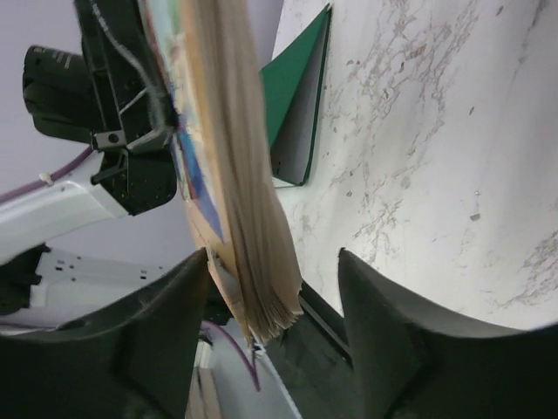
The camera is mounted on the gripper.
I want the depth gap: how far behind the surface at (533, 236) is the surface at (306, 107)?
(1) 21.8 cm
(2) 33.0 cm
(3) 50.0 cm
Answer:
(2) 33.0 cm
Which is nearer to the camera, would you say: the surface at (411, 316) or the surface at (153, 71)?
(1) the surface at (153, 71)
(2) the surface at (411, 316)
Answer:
(2) the surface at (411, 316)
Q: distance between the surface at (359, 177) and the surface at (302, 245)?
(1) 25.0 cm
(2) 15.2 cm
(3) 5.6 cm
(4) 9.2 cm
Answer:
(2) 15.2 cm
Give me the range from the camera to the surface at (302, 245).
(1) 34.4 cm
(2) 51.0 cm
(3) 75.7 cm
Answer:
(2) 51.0 cm
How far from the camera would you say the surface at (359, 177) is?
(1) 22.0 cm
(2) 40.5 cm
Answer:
(2) 40.5 cm
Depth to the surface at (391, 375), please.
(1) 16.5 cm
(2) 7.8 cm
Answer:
(2) 7.8 cm
